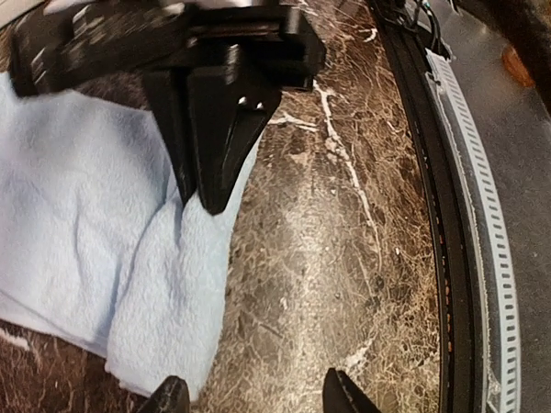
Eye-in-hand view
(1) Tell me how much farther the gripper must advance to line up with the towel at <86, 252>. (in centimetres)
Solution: 8.9 cm
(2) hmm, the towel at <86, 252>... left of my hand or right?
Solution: left
